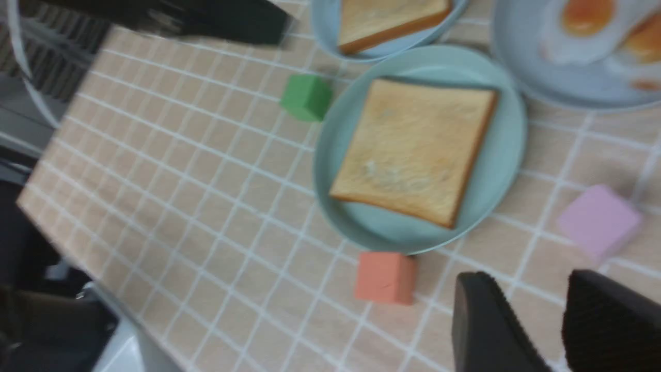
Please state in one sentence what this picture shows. The picture shows a tabletop with a grid pattern holding plates of toast and eggs along with several coloured cubes, viewed from above by a camera mounted near a dark gripper.
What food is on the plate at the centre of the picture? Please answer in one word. Toast
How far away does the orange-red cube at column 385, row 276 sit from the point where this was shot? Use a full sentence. The orange-red cube at column 385, row 276 sits 36.0 centimeters from the camera.
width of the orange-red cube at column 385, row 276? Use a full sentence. The span of the orange-red cube at column 385, row 276 from edge to edge is 4.7 centimeters.
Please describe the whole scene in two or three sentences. A surface with a light grid pattern holds a pale green plate bearing a slice of toasted bread, with parts of two bluish plates visible along the top edge, one with another slice of bread and one with what look like fried eggs. A green, an orange-red and a pink cube are spread around the central plate. Dark gripper fingers appear at the lower right, and other dark equipment is visible on the left.
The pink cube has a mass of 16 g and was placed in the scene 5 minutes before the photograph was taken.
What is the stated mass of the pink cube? 16 g
